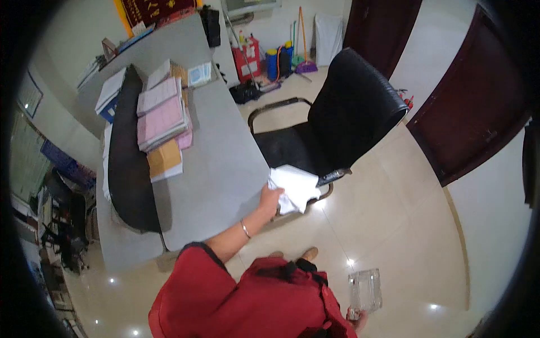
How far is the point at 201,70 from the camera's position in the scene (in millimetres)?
1035

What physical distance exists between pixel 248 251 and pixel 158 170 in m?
0.957

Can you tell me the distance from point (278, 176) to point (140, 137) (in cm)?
75.1

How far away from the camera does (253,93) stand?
1.865m

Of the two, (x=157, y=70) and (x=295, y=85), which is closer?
(x=157, y=70)

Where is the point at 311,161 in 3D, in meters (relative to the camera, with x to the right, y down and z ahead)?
(0.227, -0.020, 1.023)

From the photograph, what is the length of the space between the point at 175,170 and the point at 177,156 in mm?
71

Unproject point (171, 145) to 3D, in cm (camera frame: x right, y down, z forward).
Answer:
(-52.9, -10.2, 78.7)

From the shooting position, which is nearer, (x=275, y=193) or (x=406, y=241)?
(x=275, y=193)

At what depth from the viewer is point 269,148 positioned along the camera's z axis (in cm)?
117.1

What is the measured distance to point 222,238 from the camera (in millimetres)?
380

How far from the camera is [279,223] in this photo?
1310 mm

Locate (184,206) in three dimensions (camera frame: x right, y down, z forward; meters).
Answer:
(-0.404, 0.189, 0.696)

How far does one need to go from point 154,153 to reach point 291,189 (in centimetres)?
75.0

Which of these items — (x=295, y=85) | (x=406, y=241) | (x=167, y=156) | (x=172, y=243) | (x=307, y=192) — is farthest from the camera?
(x=295, y=85)

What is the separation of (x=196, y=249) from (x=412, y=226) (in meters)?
2.005

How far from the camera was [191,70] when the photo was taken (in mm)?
1030

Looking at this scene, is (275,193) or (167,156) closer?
(275,193)

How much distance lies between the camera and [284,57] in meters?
1.754

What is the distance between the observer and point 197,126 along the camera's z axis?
853mm

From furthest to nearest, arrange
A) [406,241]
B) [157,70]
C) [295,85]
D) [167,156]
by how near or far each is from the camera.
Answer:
[295,85]
[406,241]
[157,70]
[167,156]

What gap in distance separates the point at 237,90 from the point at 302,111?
0.795 metres

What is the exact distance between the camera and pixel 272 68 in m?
1.787
